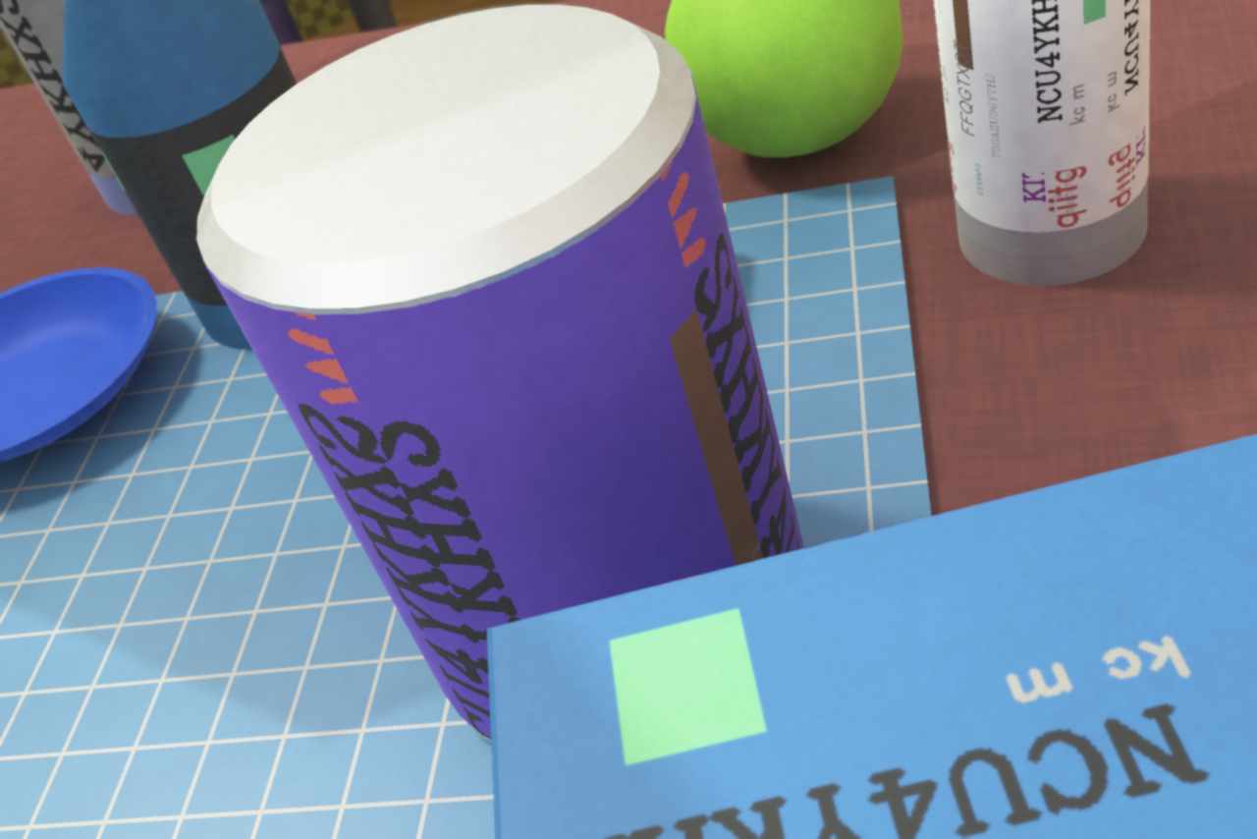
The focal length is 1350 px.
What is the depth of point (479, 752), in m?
0.246
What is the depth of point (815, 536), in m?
0.264
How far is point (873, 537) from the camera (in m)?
0.136
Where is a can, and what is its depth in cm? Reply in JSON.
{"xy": [506, 320], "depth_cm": 17.0}
